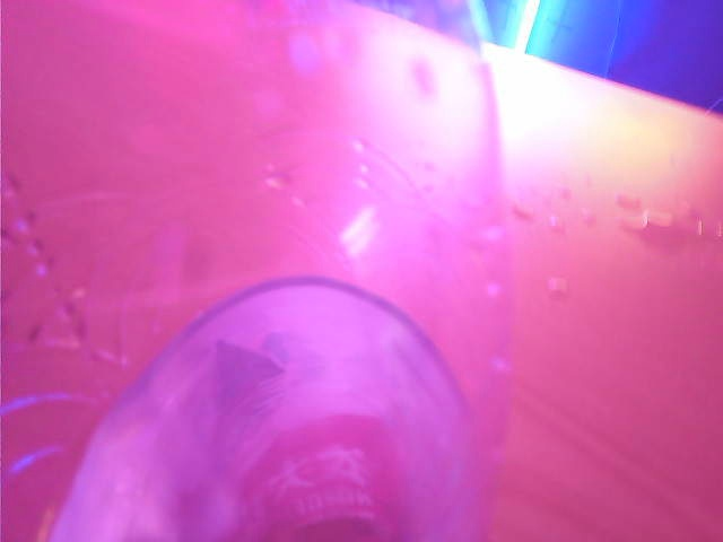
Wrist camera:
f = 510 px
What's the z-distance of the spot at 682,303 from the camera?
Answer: Its depth is about 297 millimeters.
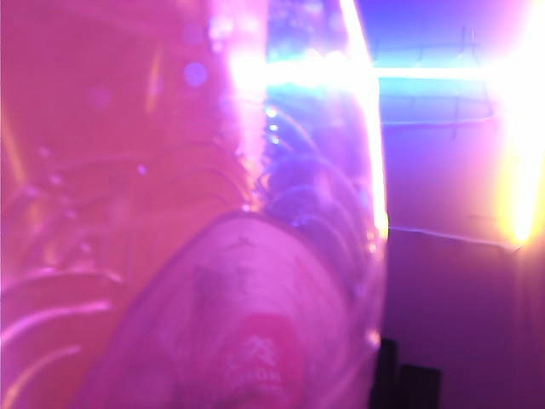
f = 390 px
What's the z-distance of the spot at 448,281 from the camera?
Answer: Its depth is about 1512 millimeters.
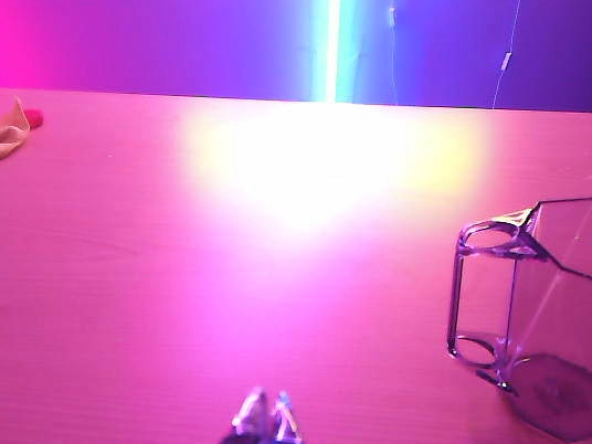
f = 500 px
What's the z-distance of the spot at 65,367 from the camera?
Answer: Its depth is about 303 millimeters.
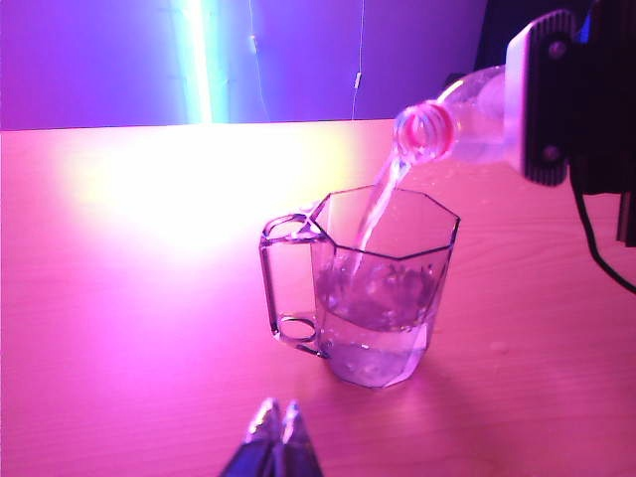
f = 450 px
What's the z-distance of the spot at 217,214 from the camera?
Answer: Its depth is about 461 millimeters.
